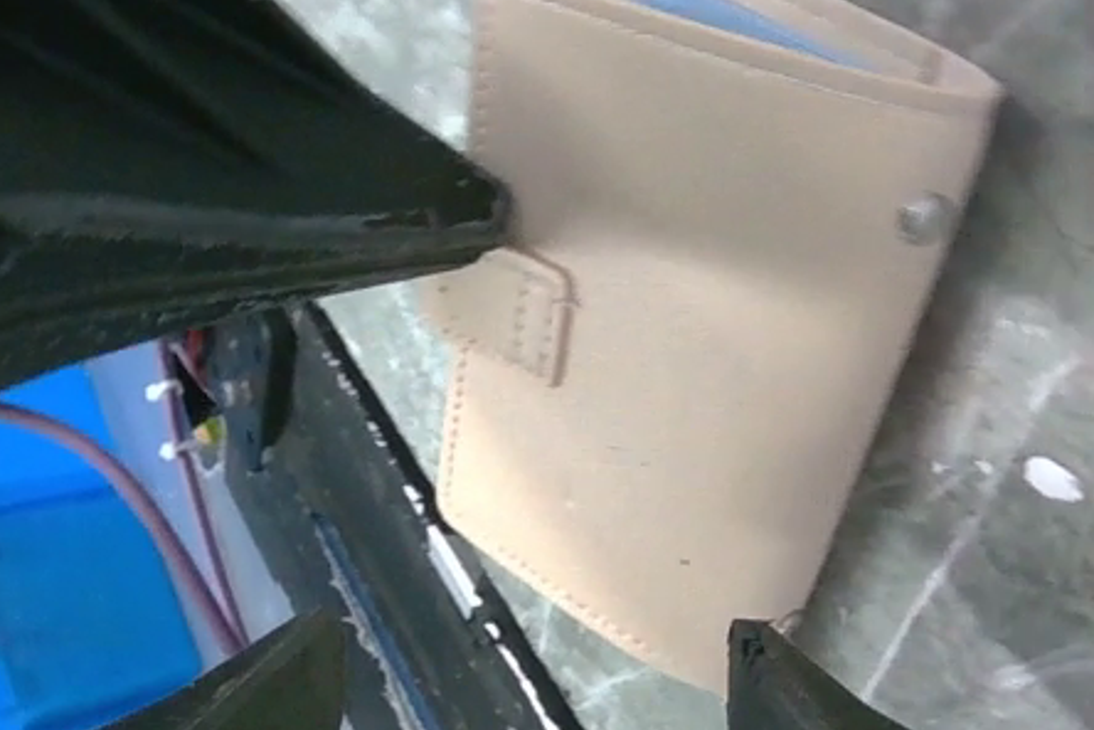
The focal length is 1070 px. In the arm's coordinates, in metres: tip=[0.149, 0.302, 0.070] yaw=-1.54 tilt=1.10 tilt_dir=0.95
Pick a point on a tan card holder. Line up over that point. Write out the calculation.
Tan card holder: pixel (737, 173)
Going straight down, the gripper lands at: (772, 574)
Offset right in the image ~ 0.003 m
Offset up in the image ~ 0.062 m
Image right, in the arm's axes = (cos(yaw), sin(yaw)) = (cos(-1.54), sin(-1.54)) = (0.031, -1.000)
Image up, in the arm's axes = (-sin(yaw), cos(yaw)) = (1.000, 0.031)
Move = offset right * image right + offset up * image up = 0.003 * (0.031, -1.000) + 0.062 * (1.000, 0.031) = (0.062, -0.001) m
New position = tip + move = (0.149, 0.302) + (0.062, -0.001) = (0.211, 0.301) m
Distance to move = sqrt(0.062**2 + (-0.001)**2) = 0.062 m
Lined up before moving (within 0.02 m)? 0.062 >= 0.02, so no
